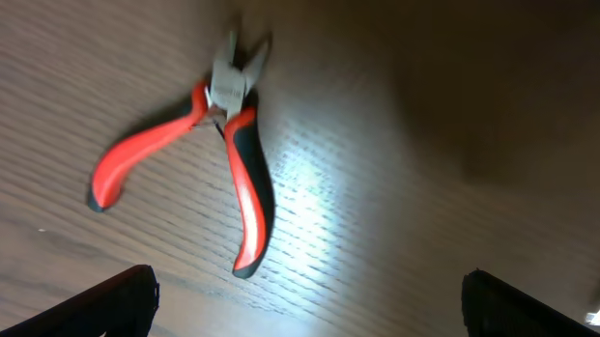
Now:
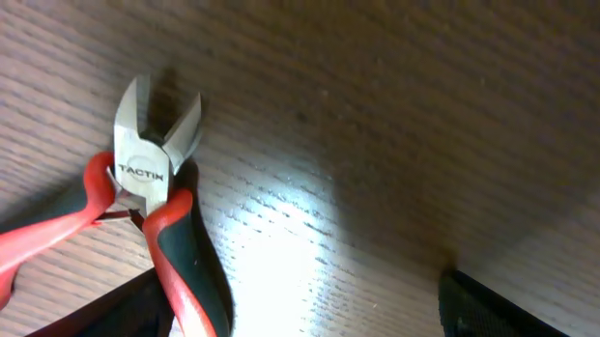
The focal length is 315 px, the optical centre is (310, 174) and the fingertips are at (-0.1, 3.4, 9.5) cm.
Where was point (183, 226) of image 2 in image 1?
[248, 131]
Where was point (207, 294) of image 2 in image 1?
[259, 186]
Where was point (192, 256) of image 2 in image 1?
[251, 155]
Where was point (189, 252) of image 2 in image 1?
[250, 151]
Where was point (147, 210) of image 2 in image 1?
[227, 117]
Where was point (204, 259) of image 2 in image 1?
[257, 160]
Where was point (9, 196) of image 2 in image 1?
[131, 117]
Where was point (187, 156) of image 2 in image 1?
[255, 83]
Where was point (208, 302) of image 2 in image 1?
[258, 189]
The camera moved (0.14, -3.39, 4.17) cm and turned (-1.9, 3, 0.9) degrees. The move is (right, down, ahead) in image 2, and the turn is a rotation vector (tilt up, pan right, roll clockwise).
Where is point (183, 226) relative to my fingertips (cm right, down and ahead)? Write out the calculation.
Same point in image 1: (248, 131)
Lens distortion: small
Without the rotation = (248, 131) rotated by (1.9, -3, -0.9) degrees = (230, 121)
Parallax in y = 121 - 226 = -105 px
Pixels from centre = 121 - 174 = -53 px
Depth = (focal length · move down - pixels from centre · move ahead) / parallax = (315 · (-3.39) - (-53) · 4.17) / (-105) = (-1067.85 - (-221.01)) / (-105) = -846.84 / (-105) = 8.1 cm
Right of the camera = (x - centre x) · depth / focal length = (183 - 310) · 8.1 / 315 = -3.3 cm
Down from the camera = (y - centre y) · depth / focal length = (226 - 174) · 8.1 / 315 = 1.3 cm
From the fingertips = (right, down, depth) - fingertips = (-3.3, 1.3, 8.1) - (-0.1, 3.4, 9.5) = (-3.2, -2.1, -1.4) cm
Is that point where the fingertips would close? no
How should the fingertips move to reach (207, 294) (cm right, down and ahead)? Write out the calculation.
Same point in image 1: (259, 186)
Lens distortion: small
Without the rotation = (259, 186) rotated by (1.9, -3, -0.9) degrees = (242, 177)
Parallax in y = 177 - 294 = -117 px
Pixels from centre = 177 - 174 = 3 px
Depth = (focal length · move down - pixels from centre · move ahead) / parallax = (315 · (-3.39) - 3 · 4.17) / (-117) = (-1067.85 - 12.51) / (-117) = -1080.36 / (-117) = 9.2 cm
Right of the camera = (x - centre x) · depth / focal length = (207 - 310) · 9.2 / 315 = -3.0 cm
Down from the camera = (y - centre y) · depth / focal length = (294 - 174) · 9.2 / 315 = 3.5 cm
From the fingertips = (right, down, depth) - fingertips = (-3.0, 3.5, 9.2) - (-0.1, 3.4, 9.5) = (-2.9, 0.1, -0.3) cm
Is that point where the fingertips would close? maybe
